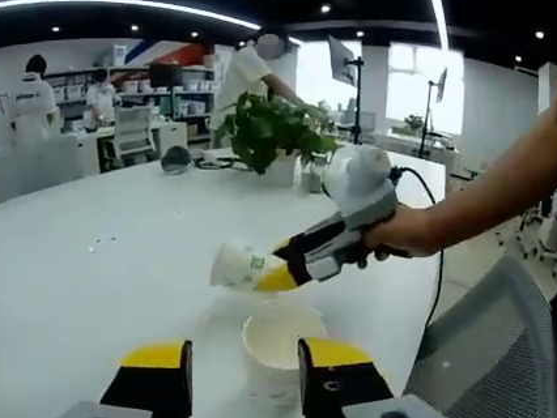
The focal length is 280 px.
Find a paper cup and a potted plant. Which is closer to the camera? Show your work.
Paper cup: pixel (238, 269), depth ≈ 33.1 cm
Potted plant: pixel (270, 132), depth ≈ 79.3 cm
Depths: 33.1 < 79.3
Closer to the camera: paper cup
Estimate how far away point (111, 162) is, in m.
2.831
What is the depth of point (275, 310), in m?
0.245
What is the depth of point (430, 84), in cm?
223.3
